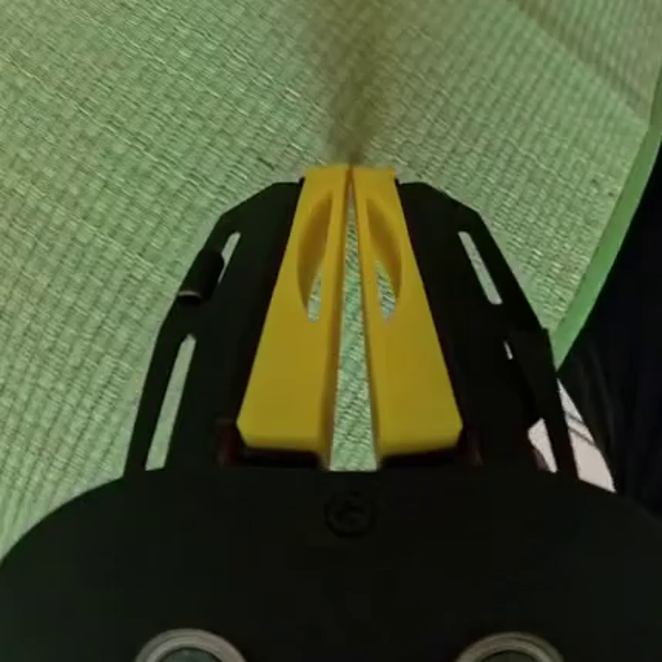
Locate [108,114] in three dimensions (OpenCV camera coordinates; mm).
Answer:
(-113, -99, 181)

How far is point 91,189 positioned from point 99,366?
93 mm

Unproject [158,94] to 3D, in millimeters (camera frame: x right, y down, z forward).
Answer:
(-88, -110, 182)

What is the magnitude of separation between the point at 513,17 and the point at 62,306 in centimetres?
30.0

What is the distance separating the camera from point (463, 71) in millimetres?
197

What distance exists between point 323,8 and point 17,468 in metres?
0.32

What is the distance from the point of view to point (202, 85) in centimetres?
18.4

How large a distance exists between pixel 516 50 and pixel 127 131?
0.722ft

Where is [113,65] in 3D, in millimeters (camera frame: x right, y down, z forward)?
(-113, -124, 173)

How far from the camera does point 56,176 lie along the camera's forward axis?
0.608ft

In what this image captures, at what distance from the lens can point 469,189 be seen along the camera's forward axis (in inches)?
8.30

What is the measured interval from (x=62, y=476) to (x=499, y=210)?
29.0cm

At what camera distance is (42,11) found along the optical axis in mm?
154

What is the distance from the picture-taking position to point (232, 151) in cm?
19.8

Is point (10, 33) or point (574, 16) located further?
point (574, 16)

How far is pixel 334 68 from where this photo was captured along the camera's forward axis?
7.48 inches

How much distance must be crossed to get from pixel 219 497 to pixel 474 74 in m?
0.23

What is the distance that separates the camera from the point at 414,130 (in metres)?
0.20

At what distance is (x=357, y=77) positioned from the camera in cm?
19.3
